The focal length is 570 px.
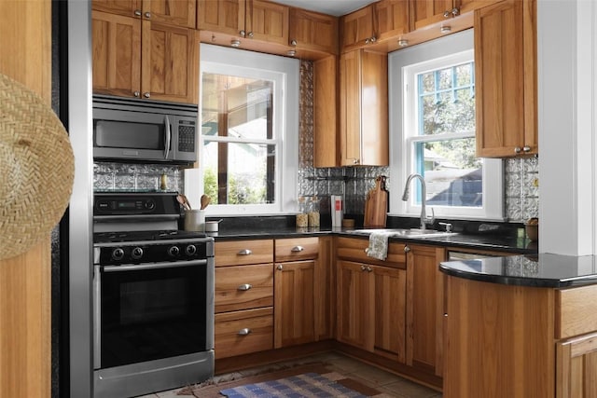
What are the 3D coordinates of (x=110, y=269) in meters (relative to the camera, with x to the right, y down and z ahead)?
(-1.04, 0.39, 3.17)

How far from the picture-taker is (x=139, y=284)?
327cm

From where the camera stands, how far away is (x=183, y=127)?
3760 mm

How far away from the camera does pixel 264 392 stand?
332cm

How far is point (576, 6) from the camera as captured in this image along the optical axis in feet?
8.35

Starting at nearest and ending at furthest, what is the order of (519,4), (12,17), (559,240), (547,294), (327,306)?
(12,17) < (547,294) < (559,240) < (519,4) < (327,306)

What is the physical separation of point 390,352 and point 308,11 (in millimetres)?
2582

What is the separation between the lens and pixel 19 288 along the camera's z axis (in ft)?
4.89

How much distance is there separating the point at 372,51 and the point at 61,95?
3.23 meters

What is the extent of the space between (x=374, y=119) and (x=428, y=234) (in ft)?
3.59

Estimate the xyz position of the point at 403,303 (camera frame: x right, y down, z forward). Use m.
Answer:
(0.65, 0.65, 3.54)

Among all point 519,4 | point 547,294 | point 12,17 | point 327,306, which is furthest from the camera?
point 327,306

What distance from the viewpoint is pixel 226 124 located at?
4.37 metres

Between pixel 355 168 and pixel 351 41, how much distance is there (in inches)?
41.5

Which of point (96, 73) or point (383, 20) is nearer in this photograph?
point (96, 73)

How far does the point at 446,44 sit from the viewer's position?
4039mm

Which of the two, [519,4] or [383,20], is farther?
[383,20]

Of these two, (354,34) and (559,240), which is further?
(354,34)

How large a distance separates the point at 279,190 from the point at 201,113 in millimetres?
901

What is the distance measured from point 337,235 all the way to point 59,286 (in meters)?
2.70

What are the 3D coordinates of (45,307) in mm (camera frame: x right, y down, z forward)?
(-670, 286, 1509)

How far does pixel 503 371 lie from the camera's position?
81.6 inches

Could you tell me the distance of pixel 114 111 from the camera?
351 cm
